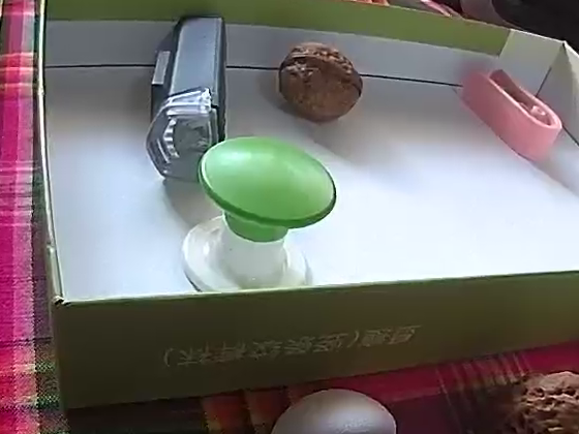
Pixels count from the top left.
Does the walnut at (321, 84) fail to be nearer the lens than the white mushroom-shaped knob?
[1] yes
[2] no
Answer: 1
With two side-by-side cameras at this spot, which would have the smaller pixel offset between views: the walnut or the white mushroom-shaped knob?
[1] the white mushroom-shaped knob
[2] the walnut
Answer: 2
Scrolling through this picture from its upper end, which of the walnut or the white mushroom-shaped knob do you come across first?
[1] the walnut
[2] the white mushroom-shaped knob
Answer: 1
